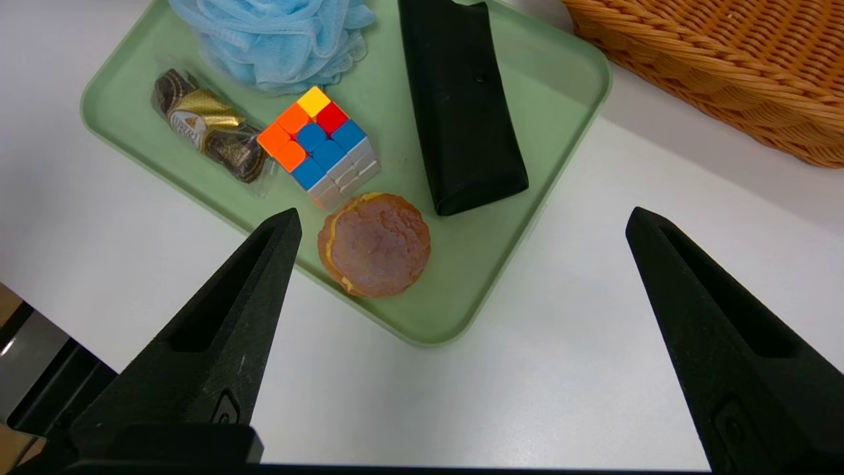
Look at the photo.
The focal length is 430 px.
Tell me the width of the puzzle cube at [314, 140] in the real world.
7 centimeters
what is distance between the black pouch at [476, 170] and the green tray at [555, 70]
12 centimeters
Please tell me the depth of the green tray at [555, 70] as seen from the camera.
34 centimeters
